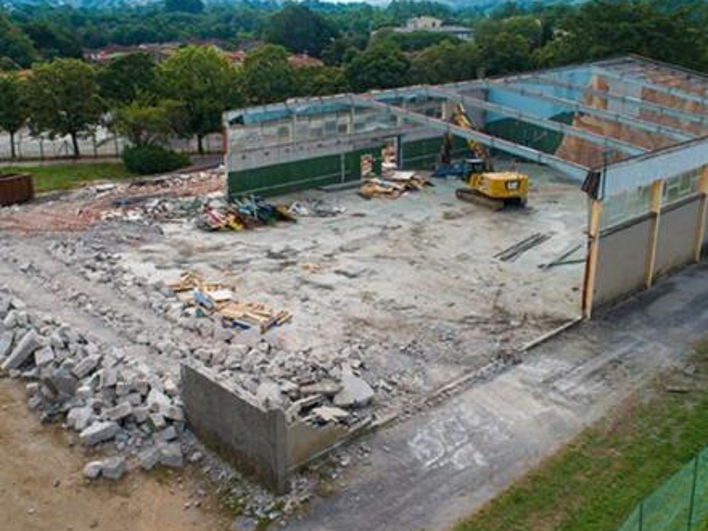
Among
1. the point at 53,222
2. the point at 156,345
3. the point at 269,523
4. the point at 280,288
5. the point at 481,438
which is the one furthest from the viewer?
the point at 53,222

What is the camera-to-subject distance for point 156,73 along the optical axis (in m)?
51.3

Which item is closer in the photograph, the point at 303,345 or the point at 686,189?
the point at 303,345

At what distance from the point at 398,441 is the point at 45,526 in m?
7.17

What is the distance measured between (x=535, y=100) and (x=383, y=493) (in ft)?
102

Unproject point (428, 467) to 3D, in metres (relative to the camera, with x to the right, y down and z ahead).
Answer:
(1.56, 4.19, 14.80)

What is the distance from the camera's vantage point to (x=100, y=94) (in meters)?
52.0

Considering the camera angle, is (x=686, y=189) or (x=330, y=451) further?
(x=686, y=189)

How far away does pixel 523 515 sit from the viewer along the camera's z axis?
1332 centimetres

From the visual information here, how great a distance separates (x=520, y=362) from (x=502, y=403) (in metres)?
2.28

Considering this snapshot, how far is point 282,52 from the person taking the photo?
5995 cm

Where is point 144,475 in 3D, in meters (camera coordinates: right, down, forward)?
(-4.34, 4.33, 14.74)

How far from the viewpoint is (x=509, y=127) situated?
43110mm

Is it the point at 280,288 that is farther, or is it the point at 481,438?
the point at 280,288

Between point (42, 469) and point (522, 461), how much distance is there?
1009 cm

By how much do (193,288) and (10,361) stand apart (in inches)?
244

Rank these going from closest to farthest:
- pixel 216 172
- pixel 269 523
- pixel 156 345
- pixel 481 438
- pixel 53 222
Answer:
pixel 269 523 → pixel 481 438 → pixel 156 345 → pixel 53 222 → pixel 216 172

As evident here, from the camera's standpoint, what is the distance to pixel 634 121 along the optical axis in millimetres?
28423

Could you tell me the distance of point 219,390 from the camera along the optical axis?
1464 centimetres

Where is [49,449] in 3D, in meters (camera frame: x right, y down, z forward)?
(-6.69, 4.04, 15.66)

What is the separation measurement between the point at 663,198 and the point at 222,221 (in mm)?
17587

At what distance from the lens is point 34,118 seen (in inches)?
1747

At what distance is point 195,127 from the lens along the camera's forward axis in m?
47.7
